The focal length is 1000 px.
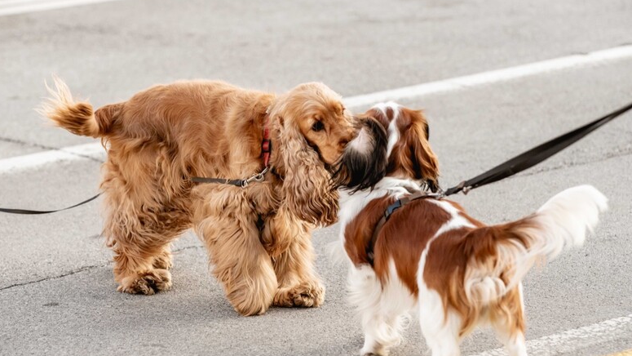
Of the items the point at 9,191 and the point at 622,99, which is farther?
the point at 622,99

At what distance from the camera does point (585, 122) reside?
24.0ft

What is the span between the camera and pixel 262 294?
4761 millimetres

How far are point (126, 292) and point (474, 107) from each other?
3.75 meters

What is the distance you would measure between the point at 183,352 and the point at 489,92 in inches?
179

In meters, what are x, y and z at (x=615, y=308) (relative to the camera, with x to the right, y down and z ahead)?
(1.38, 0.60, 4.61)

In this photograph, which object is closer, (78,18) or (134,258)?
(134,258)

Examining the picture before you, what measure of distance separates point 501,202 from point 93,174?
2764mm

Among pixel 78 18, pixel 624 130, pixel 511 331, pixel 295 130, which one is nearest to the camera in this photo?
pixel 511 331

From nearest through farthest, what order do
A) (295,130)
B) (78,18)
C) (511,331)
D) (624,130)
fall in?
(511,331)
(295,130)
(624,130)
(78,18)

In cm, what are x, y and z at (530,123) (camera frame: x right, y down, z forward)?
(160, -40, 743)

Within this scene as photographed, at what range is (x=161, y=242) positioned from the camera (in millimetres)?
5140

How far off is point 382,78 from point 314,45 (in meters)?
1.41

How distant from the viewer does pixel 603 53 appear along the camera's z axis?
9128 millimetres

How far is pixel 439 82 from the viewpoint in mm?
8553

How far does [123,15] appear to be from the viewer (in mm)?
11421

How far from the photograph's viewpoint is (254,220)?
188 inches

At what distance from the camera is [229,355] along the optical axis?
14.3ft

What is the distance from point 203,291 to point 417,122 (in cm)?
169

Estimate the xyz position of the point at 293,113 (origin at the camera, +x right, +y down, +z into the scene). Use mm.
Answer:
(-101, -286, 4400)

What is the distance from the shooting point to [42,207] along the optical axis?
6299mm

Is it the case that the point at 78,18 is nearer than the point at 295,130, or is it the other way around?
the point at 295,130

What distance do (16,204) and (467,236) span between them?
12.2 ft
